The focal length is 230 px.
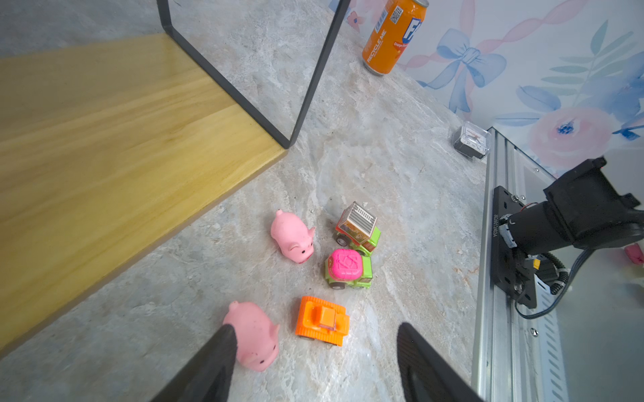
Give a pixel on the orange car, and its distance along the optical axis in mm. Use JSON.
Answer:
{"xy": [322, 320], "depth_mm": 171}

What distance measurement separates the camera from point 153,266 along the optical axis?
6.85 inches

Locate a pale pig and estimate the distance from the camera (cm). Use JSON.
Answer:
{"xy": [254, 336], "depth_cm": 15.6}

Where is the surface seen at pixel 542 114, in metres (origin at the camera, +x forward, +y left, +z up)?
(0.490, -0.491, 0.187)

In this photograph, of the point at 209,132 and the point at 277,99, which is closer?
the point at 209,132

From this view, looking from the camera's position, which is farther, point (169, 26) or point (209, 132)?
point (169, 26)

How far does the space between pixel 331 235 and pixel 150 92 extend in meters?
0.230

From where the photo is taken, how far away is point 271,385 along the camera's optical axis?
169 millimetres

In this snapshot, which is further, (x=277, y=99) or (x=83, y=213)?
(x=277, y=99)

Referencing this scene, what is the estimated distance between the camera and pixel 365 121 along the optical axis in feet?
1.190

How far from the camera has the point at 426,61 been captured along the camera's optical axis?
1.749 ft

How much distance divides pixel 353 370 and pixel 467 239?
0.815ft

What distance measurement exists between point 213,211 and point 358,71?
14.36 inches

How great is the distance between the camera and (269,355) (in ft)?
0.521

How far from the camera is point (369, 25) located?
1.791ft

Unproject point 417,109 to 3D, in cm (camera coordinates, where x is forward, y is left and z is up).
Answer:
(44.5, -19.8, 17.8)

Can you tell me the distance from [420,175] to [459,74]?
0.333m

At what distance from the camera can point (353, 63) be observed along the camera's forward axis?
42.9 cm

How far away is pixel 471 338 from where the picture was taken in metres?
0.257

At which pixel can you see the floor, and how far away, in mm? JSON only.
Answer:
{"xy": [383, 156], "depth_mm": 341}
